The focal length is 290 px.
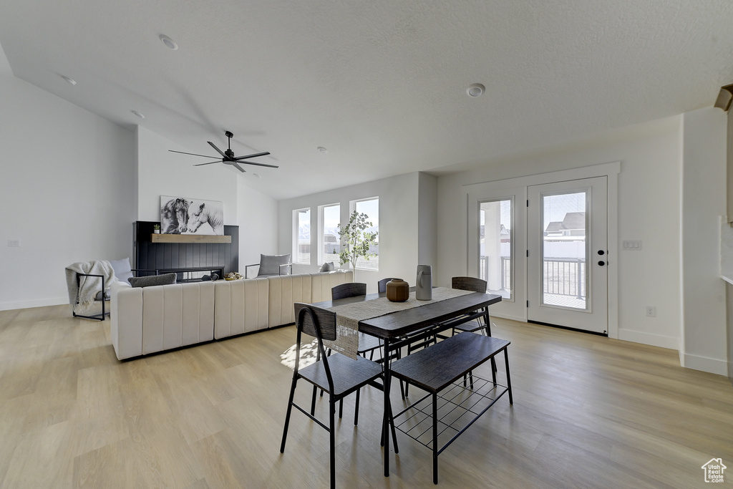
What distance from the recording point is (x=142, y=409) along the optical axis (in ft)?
6.48

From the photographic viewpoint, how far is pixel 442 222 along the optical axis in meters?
5.02

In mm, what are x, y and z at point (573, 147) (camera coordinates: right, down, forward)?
(2572, -1208, 3549)

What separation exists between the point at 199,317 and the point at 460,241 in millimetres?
3856

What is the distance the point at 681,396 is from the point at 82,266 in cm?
671

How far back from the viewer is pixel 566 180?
12.2 ft

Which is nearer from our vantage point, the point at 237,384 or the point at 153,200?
the point at 237,384

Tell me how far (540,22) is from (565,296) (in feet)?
10.3

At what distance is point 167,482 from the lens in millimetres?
1365

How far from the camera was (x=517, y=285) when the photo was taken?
415cm

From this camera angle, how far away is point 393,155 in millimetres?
4355

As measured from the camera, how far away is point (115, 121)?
18.3 ft

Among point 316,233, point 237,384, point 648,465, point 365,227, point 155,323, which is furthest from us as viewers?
point 316,233

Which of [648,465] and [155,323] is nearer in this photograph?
[648,465]

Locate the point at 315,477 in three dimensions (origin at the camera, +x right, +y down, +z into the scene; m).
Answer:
(-0.25, 1.15, 1.41)

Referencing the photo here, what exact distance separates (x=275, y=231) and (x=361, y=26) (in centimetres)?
645

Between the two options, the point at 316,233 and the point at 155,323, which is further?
the point at 316,233

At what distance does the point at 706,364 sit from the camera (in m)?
2.56

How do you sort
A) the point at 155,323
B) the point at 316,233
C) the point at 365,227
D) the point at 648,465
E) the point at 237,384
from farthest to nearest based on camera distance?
the point at 316,233, the point at 365,227, the point at 155,323, the point at 237,384, the point at 648,465

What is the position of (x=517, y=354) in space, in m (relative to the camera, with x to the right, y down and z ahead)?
(1.54, 1.12, 2.90)

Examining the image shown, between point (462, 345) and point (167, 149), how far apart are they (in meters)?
6.63

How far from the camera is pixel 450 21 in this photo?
85.0 inches

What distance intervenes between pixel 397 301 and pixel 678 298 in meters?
3.23
